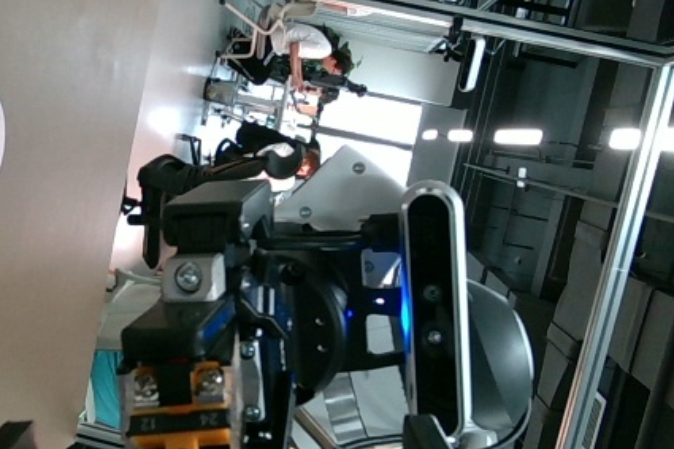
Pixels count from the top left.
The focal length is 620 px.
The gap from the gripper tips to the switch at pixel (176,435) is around 3.2 centimeters.
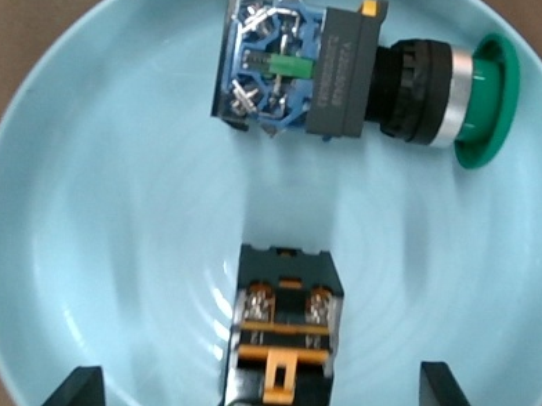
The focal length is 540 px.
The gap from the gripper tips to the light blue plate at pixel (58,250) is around 7.6 centimeters.
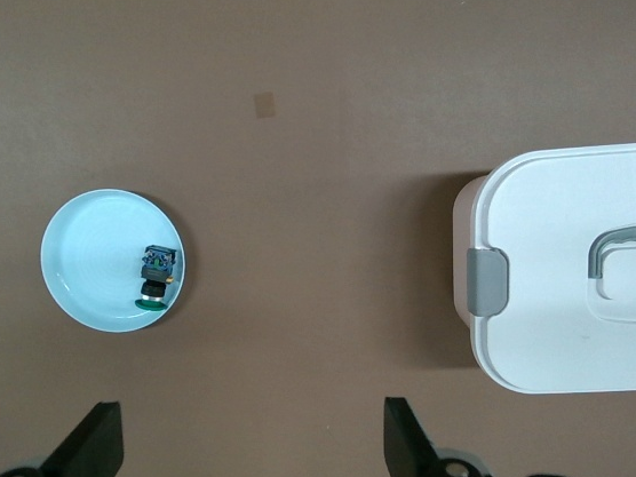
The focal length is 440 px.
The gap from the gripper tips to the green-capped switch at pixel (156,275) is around 41.3 centimeters.
